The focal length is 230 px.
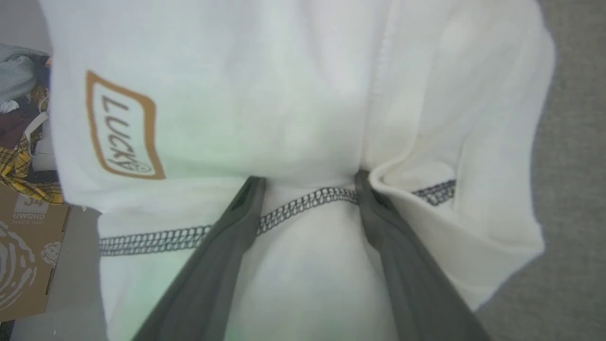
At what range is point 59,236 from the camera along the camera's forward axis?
93.0 centimetres

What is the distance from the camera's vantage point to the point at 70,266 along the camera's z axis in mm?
910

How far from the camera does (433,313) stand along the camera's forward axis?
53mm

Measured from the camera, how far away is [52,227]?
90.9 cm

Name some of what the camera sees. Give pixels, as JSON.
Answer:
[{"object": "garment", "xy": [294, 94]}]

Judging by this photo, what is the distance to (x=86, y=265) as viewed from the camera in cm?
86.3

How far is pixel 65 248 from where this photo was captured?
94.7 centimetres
